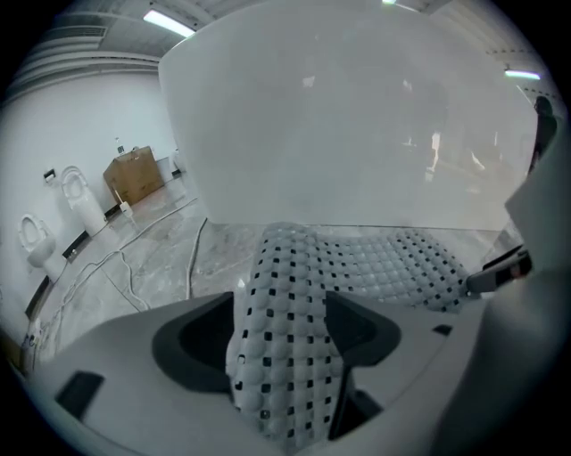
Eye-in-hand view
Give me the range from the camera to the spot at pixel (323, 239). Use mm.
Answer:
It's about 307 mm away.
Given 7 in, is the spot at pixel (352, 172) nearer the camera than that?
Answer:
No
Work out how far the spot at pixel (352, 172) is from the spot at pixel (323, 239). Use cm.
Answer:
Just about 16.7 cm.
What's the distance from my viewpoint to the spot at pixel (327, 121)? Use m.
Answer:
Depth: 0.216 m.
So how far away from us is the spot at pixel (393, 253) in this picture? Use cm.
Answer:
24.8 cm.
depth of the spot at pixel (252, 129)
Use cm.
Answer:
Estimated at 24.9 cm.
